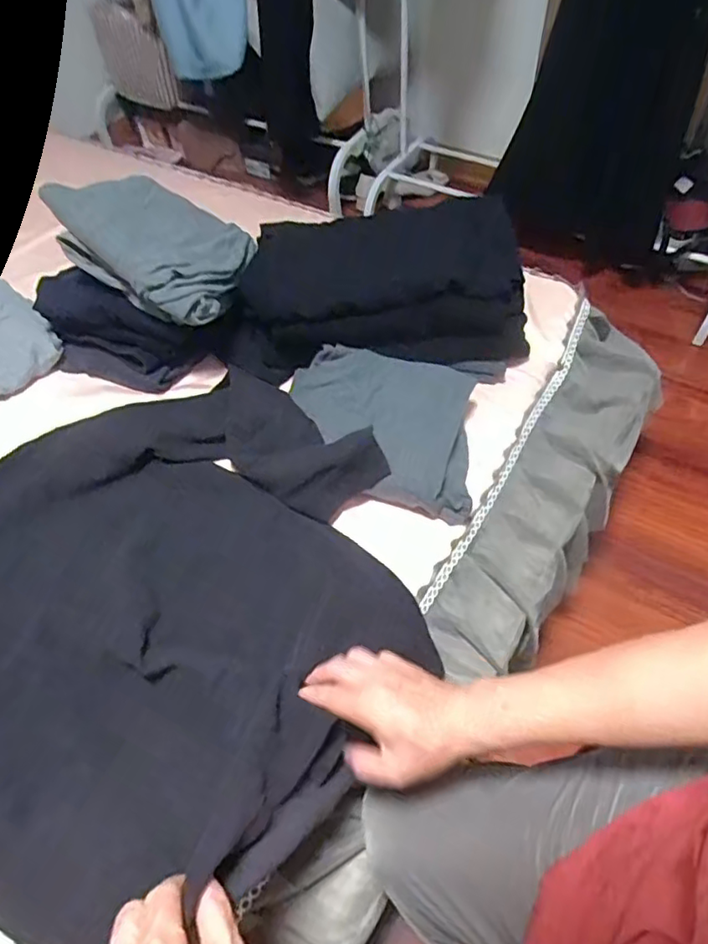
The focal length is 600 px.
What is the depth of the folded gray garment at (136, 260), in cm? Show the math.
Endpoints: (38, 188), (233, 297)
True span: about 29.1 cm
Span in pixels = sqrt((233 - 38)^2 + (297 - 188)^2) = 223 px
Distance from the camera = focal length * true span / span in pixels = 600 * 29.1 / 223 = 78.3 cm
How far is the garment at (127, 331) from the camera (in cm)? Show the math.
Endpoints: (40, 279), (202, 361)
True span: about 24.6 cm
Span in pixels = sqrt((202 - 40)^2 + (361 - 279)^2) = 182 px
Distance from the camera = focal length * true span / span in pixels = 600 * 24.6 / 182 = 81.1 cm
